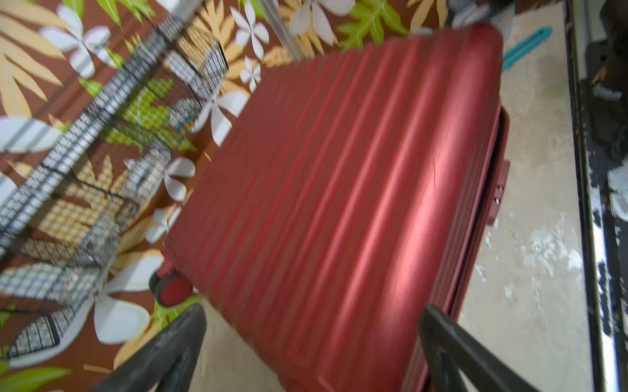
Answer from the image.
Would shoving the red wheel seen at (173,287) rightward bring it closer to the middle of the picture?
yes
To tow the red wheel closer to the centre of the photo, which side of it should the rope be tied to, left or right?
right
